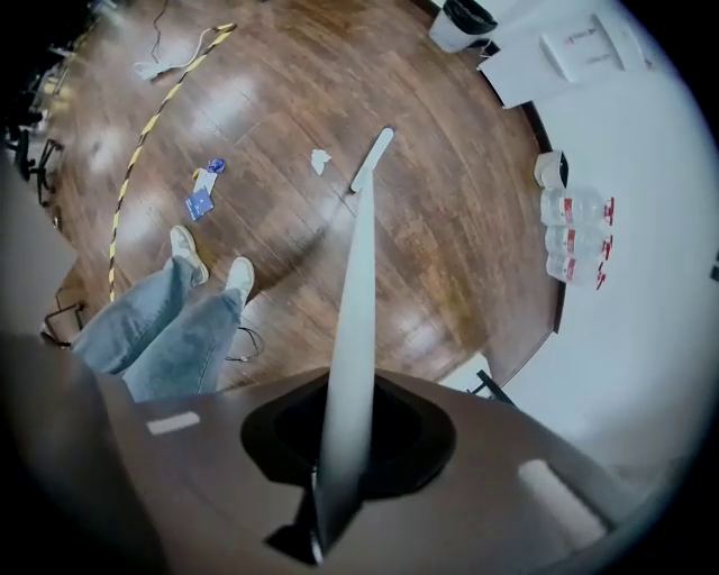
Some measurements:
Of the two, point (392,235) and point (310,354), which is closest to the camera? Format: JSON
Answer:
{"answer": "point (392,235)"}
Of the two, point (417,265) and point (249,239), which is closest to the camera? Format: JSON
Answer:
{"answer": "point (249,239)"}
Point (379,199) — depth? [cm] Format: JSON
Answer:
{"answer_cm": 62.9}
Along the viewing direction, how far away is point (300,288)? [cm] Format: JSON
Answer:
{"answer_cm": 70.3}
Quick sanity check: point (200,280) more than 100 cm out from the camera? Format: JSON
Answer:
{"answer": false}
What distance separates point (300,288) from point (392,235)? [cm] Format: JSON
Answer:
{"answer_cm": 45.0}
